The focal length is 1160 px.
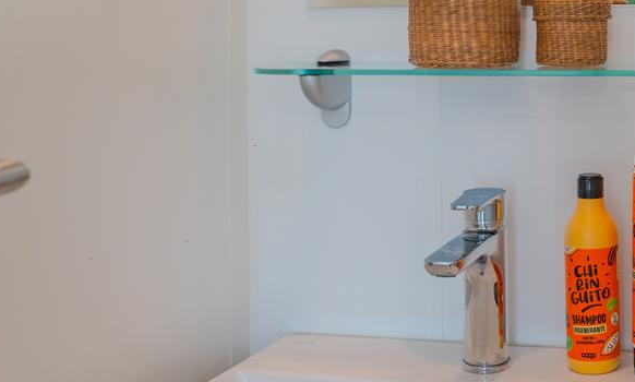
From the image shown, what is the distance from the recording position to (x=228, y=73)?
1449 millimetres

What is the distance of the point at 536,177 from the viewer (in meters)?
1.38

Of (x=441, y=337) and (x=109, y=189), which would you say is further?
(x=441, y=337)

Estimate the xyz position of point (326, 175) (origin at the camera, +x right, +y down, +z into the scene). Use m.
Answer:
(0.01, -0.02, 1.46)

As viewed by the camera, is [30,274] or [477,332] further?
[477,332]

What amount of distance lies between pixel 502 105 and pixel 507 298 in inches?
9.2

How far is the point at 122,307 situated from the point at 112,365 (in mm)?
61

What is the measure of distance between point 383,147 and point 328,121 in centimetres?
8

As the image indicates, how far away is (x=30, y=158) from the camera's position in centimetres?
106

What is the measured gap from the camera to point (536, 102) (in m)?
1.38

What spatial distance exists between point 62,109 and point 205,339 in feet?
1.35

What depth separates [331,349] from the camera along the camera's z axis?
141 centimetres

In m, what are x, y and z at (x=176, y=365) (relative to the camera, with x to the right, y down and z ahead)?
(-0.16, 0.20, 1.34)

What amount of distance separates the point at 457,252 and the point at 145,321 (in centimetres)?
35

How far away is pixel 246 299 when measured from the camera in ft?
4.94

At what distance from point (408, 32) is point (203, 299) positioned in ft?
1.31

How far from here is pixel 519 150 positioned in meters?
1.39

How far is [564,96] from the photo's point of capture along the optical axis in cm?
136

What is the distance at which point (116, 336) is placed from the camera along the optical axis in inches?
47.8

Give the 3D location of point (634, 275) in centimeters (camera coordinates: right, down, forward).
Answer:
(34, 9, 124)

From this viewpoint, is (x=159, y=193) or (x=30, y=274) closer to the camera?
(x=30, y=274)
